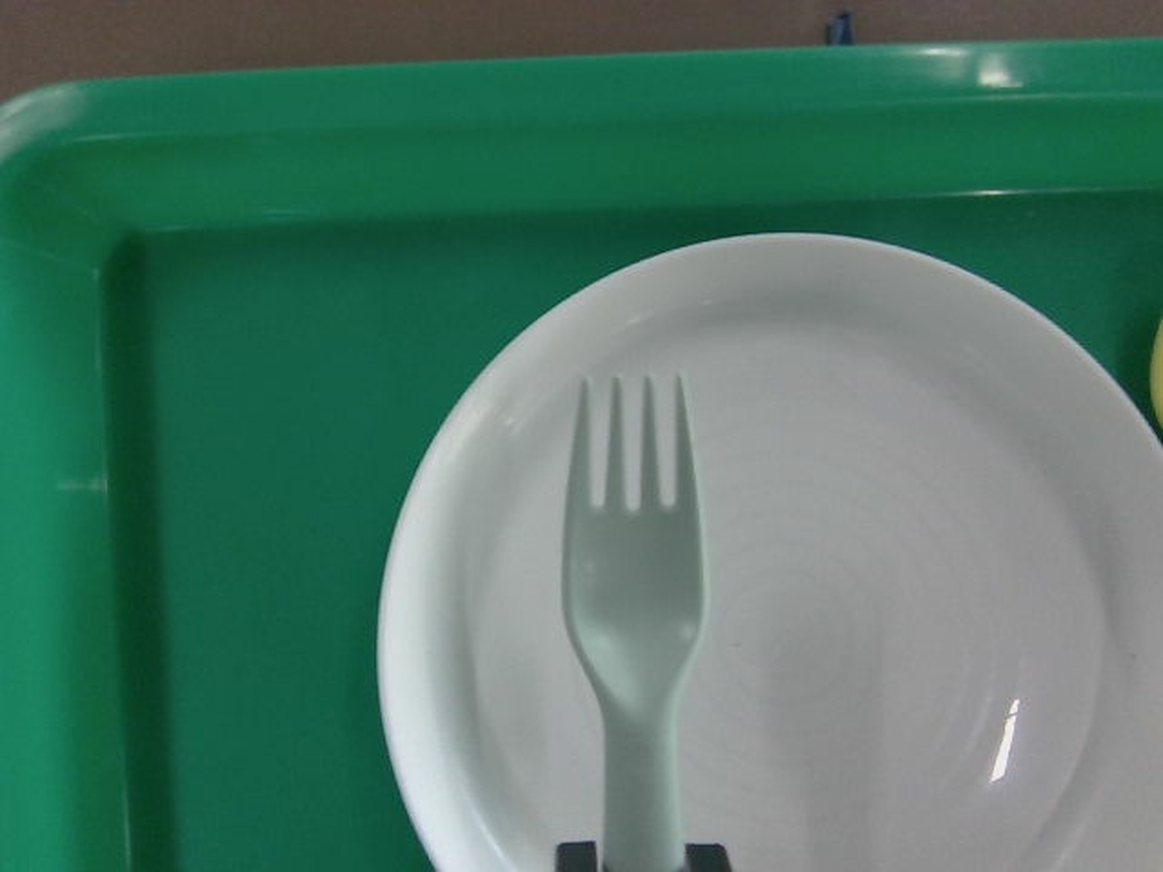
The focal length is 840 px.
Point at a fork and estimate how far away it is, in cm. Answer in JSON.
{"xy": [635, 602], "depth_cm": 18.3}
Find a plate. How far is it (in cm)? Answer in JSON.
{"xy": [873, 547], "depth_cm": 20.0}
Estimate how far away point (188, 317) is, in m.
0.207
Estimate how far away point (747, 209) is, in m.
0.209
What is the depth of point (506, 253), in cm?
20.8
